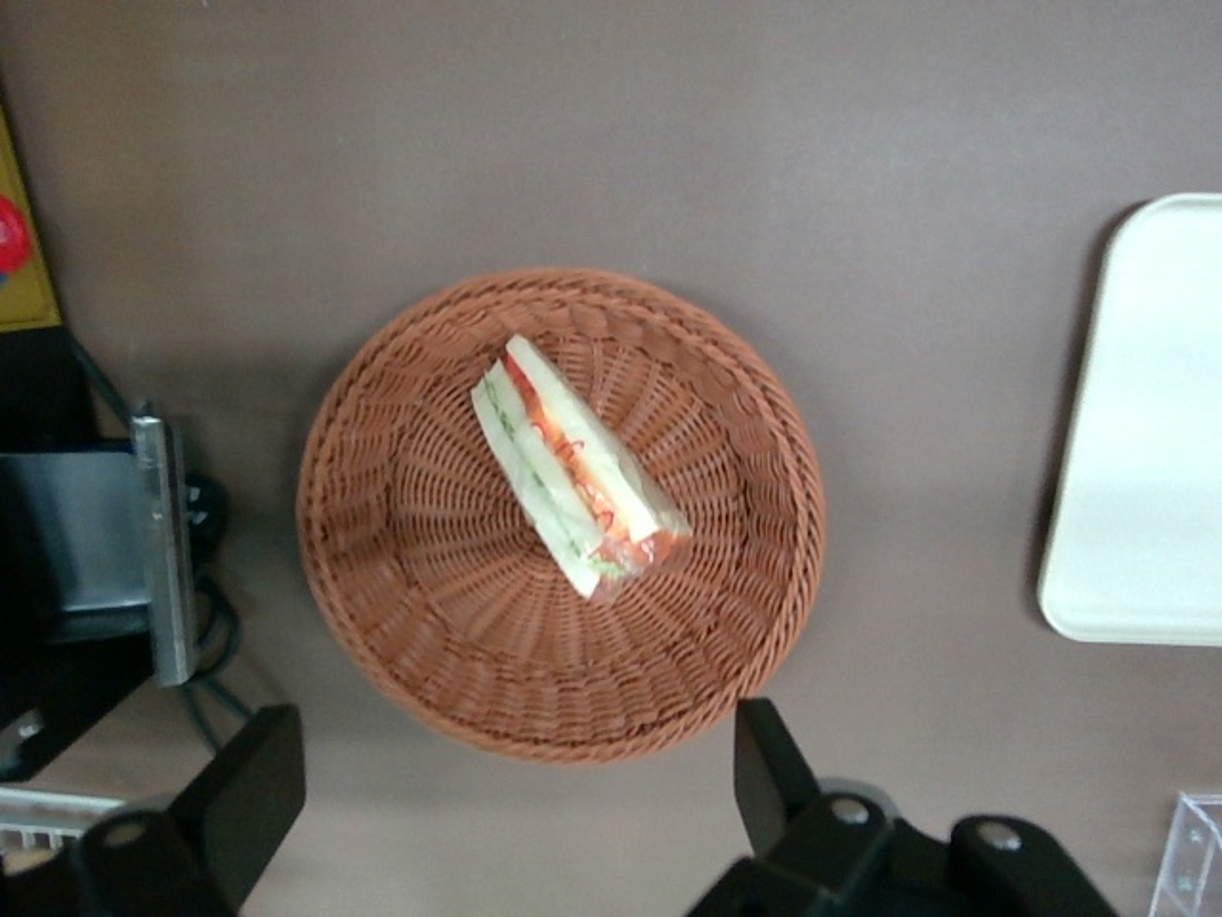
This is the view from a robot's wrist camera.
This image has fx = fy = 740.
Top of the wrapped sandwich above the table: 5.2 inches.
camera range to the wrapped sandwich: 13.3 inches.
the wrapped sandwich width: 2.2 inches.
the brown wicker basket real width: 11.3 inches.
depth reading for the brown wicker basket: 18.2 inches.
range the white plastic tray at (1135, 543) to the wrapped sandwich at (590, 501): 13.9 inches.
